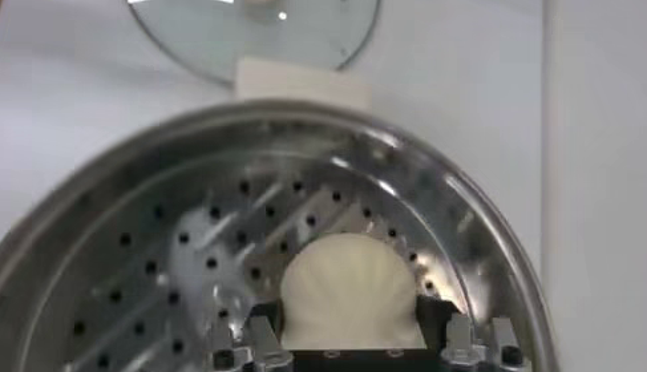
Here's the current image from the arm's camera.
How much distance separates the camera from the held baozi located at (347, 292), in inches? Along the camera's viewing axis, the held baozi located at (347, 292) is 8.6 inches out.
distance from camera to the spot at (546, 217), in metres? Seen from the camera, the spot at (546, 217) lies at a depth of 0.526 metres.
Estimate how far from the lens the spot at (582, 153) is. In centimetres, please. From the viewpoint of this photo, the spot at (582, 153) is 53.8 centimetres away.
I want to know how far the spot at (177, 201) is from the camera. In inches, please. The estimated depth of the spot at (177, 201) from the camera is 10.8 inches.
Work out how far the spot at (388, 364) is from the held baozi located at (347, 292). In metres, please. In the real scene, the spot at (388, 364) and the held baozi located at (347, 292) are separated by 0.067 metres, point to point.
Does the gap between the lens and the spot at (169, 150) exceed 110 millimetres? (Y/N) Y
